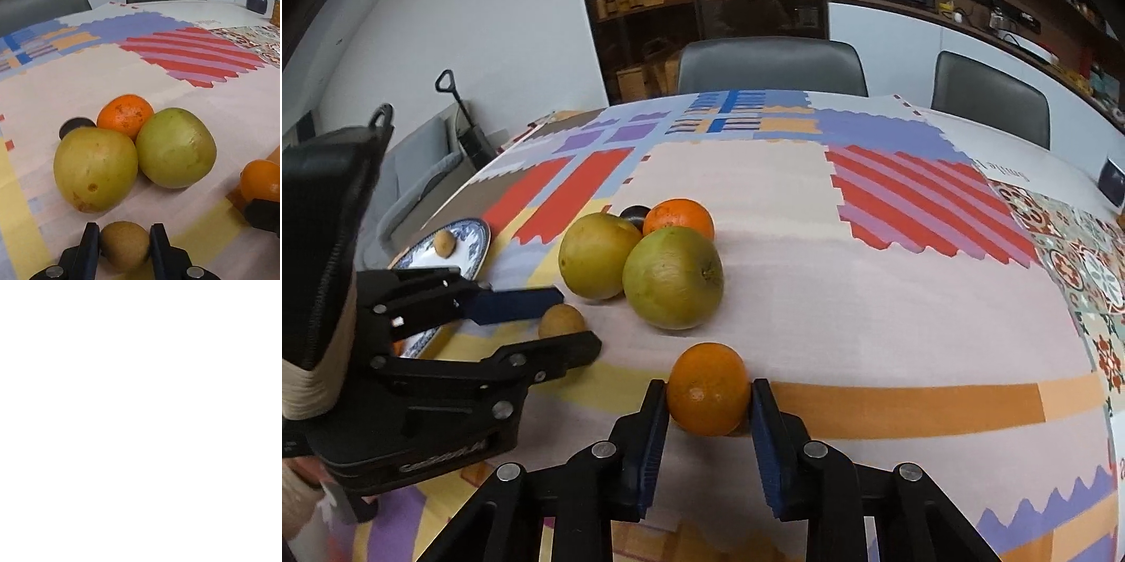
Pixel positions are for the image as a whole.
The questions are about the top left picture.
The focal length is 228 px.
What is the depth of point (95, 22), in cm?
39.7
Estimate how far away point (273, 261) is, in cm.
11.3
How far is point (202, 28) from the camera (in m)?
0.356
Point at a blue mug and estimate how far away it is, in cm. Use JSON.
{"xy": [257, 1], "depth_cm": 57.8}
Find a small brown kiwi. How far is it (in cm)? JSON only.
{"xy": [125, 245], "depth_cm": 10.4}
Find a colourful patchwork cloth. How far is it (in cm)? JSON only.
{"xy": [201, 51], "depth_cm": 29.0}
